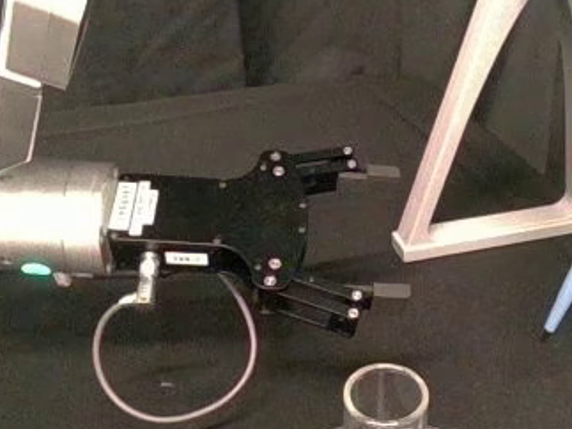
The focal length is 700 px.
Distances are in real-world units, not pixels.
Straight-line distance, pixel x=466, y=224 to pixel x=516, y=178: 11.0 centimeters.
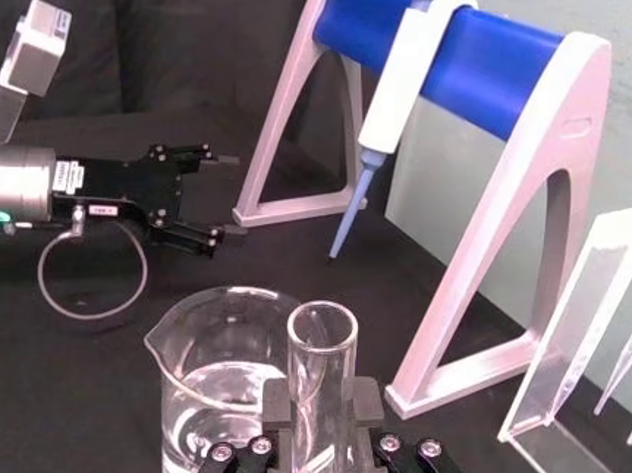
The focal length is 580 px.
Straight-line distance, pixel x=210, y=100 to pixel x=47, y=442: 65.7 centimeters.
